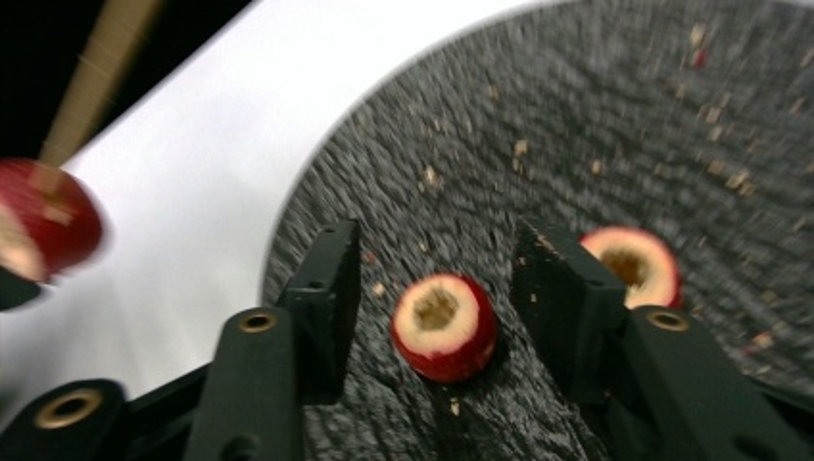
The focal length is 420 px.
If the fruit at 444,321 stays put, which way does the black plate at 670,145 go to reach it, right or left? Left
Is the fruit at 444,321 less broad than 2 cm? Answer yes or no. No
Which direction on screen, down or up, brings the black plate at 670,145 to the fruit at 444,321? Down
